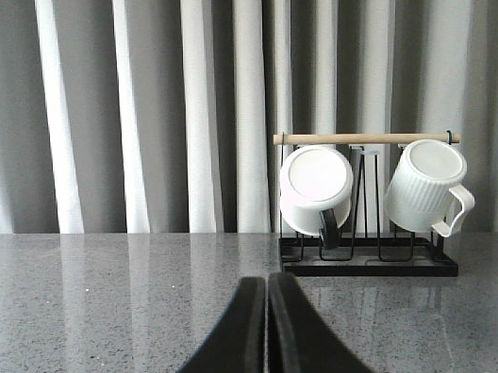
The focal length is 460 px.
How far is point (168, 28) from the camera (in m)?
0.772
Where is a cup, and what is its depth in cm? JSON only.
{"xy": [424, 186], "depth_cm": 54.9}
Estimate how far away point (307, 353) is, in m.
0.077
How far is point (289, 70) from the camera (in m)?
0.743
